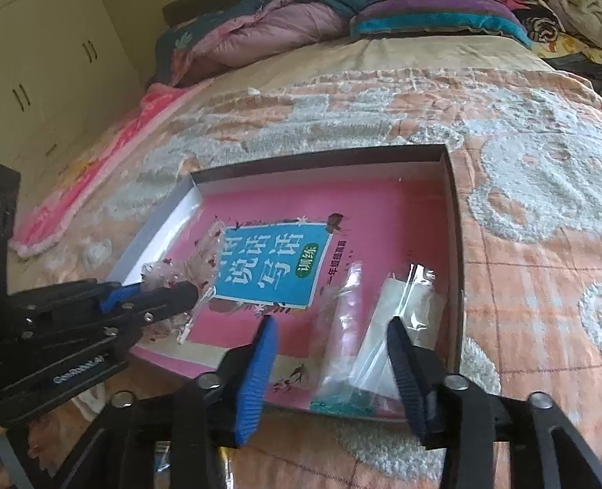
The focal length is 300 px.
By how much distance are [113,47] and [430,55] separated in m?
2.867

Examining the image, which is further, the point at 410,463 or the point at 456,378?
the point at 410,463

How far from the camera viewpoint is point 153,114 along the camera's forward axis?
0.860 meters

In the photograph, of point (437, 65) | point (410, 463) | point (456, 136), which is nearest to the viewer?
point (410, 463)

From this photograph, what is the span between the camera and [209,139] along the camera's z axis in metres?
0.502

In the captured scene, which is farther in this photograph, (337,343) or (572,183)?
(572,183)

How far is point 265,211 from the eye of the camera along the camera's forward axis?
304mm

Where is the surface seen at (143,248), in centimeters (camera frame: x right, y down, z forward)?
(-17.3, 0.3, 29.7)

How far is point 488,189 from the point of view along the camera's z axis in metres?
0.231

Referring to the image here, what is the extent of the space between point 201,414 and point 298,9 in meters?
1.308

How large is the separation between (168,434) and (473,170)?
30.6 cm

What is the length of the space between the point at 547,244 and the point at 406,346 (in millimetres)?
174

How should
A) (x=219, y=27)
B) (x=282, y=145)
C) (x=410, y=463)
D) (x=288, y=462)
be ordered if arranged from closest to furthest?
(x=410, y=463) < (x=288, y=462) < (x=282, y=145) < (x=219, y=27)

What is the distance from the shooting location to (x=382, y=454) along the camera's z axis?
0.127m

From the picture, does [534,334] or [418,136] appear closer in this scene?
[534,334]

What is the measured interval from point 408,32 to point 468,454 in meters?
1.109

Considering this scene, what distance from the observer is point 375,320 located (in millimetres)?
160

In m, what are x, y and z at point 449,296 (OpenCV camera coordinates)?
(0.089, 0.031, 0.162)

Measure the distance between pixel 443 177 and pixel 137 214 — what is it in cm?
41.1

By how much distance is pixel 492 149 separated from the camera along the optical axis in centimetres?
26.8

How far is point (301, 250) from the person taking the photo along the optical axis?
243 mm

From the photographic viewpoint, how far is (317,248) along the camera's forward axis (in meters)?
0.239

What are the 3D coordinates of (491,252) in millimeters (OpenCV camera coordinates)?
(139, 5, 187)
